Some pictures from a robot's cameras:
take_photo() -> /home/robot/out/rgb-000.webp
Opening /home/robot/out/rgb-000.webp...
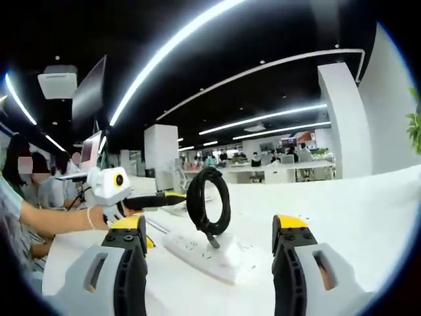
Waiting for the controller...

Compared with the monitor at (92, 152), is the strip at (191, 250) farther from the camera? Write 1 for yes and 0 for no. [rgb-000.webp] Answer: 0
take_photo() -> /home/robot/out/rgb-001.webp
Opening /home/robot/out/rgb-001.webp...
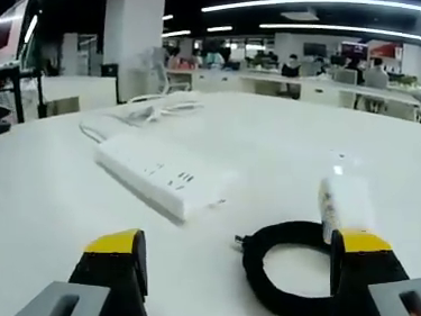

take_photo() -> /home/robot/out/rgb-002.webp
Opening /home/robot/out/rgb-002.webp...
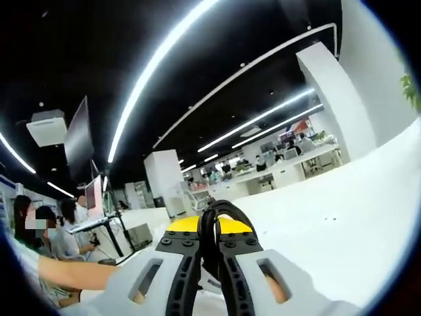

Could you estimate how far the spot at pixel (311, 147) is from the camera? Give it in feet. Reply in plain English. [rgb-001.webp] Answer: That's 1.3 ft.
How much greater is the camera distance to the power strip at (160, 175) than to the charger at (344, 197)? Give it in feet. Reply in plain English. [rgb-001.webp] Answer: It's 0.3 ft farther away.
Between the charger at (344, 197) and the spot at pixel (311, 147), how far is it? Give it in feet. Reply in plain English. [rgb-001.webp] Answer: 0.9 ft
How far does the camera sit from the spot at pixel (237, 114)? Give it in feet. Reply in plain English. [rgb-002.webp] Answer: 13.4 ft, roughly.
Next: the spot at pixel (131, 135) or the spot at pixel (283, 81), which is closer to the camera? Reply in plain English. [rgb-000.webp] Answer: Going with the spot at pixel (283, 81).
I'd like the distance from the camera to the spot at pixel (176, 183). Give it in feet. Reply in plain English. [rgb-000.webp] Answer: Around 12.4 ft.
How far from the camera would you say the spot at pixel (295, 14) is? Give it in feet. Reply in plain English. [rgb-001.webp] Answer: About 13.1 ft from the camera.
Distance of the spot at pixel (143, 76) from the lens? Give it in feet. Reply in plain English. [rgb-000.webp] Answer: Close to 6.8 ft.
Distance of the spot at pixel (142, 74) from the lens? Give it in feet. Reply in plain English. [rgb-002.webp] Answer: The camera is 5.2 ft from the spot at pixel (142, 74).
